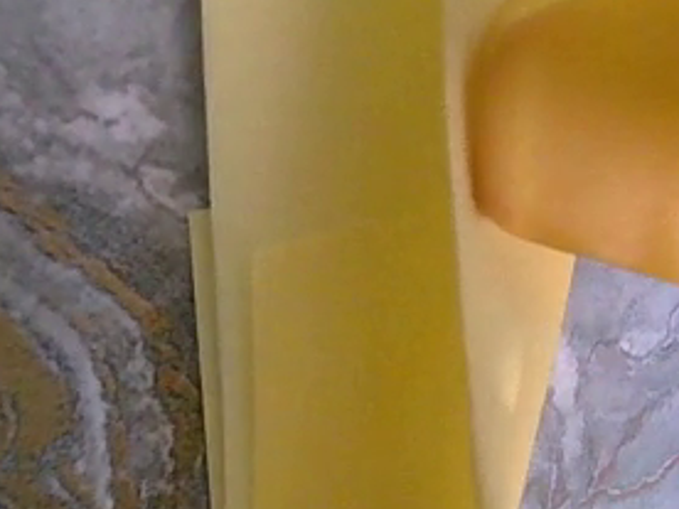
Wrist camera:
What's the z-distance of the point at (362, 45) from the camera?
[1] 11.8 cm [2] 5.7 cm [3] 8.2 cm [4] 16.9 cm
3
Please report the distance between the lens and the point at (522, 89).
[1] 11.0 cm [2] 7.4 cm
2
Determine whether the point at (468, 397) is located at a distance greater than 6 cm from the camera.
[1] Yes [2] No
1
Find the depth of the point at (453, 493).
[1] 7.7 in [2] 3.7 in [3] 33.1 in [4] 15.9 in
2
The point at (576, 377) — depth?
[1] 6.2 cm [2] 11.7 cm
2
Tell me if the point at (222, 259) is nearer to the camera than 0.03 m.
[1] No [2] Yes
1
